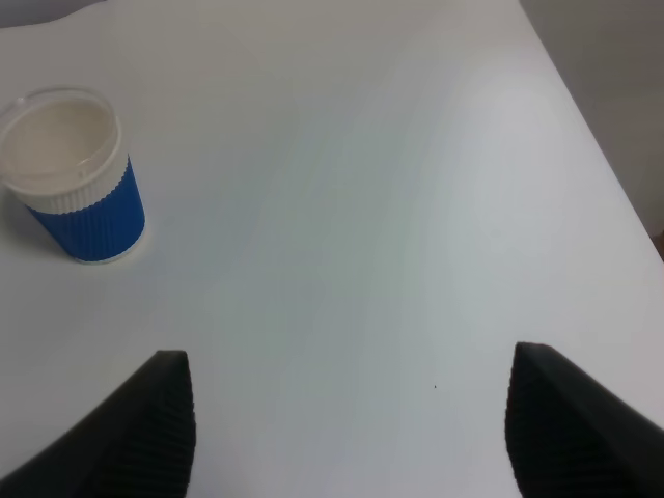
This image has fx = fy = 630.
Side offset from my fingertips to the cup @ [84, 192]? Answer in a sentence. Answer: To be in line with the cup @ [84, 192], the fingertips should slide 145 mm to the left.
